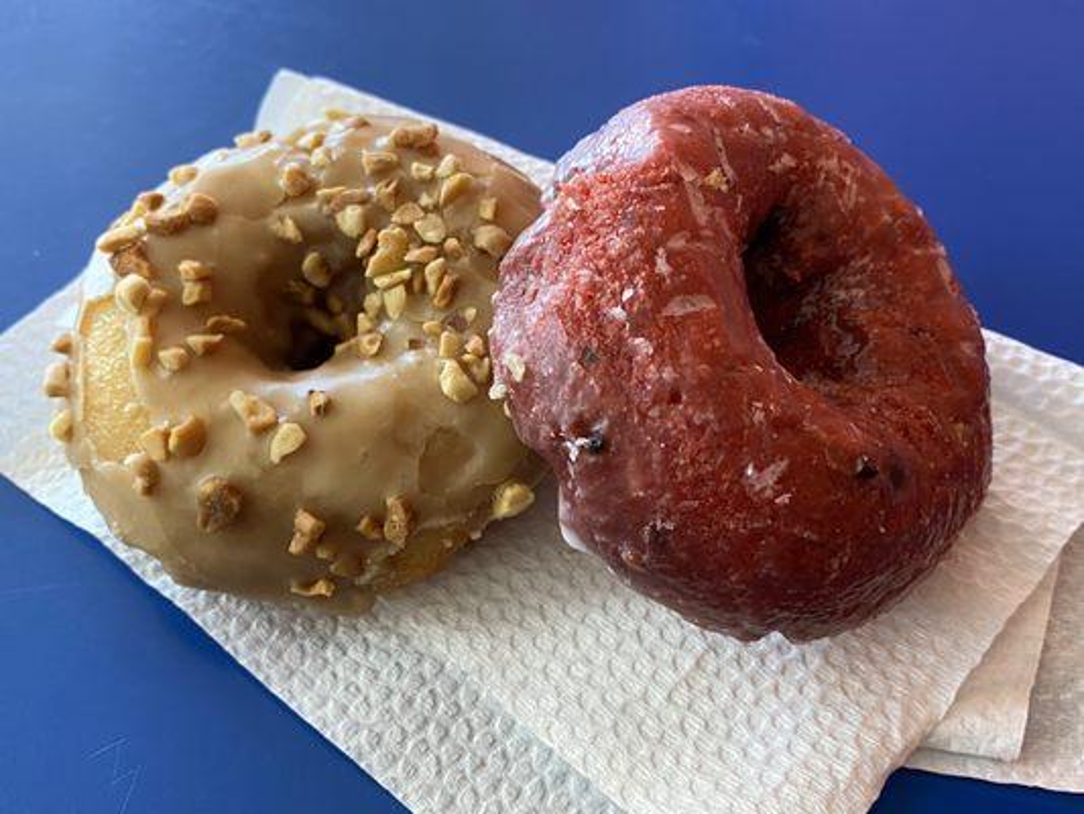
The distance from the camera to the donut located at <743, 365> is 27.4 centimetres.
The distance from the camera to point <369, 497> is 30.1 centimetres.
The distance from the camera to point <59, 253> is 38.8 centimetres.
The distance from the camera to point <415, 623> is 31.6 centimetres.
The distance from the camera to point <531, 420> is 28.2 centimetres.
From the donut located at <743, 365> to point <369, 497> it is 6.8 centimetres.
